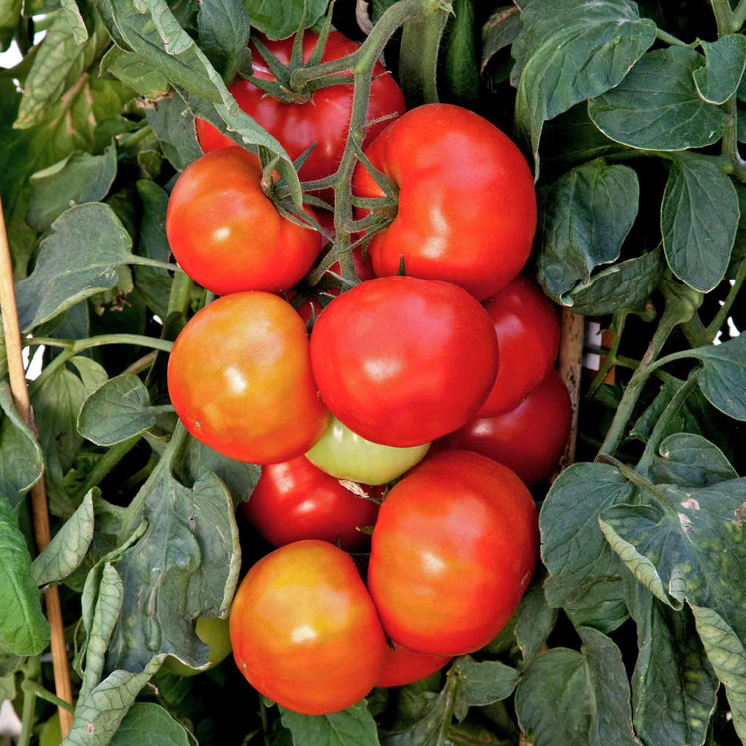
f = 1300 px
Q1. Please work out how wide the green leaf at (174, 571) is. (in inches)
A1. Roughly 1.9 in.

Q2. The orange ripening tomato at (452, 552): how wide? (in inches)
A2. Roughly 2.5 in.

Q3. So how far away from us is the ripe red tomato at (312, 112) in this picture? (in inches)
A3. Roughly 20.6 in.

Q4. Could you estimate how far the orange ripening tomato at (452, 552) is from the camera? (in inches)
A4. Roughly 19.9 in.

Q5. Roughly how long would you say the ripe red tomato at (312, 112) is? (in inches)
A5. Roughly 3.3 in.

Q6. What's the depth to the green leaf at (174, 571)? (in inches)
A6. Roughly 21.4 in.

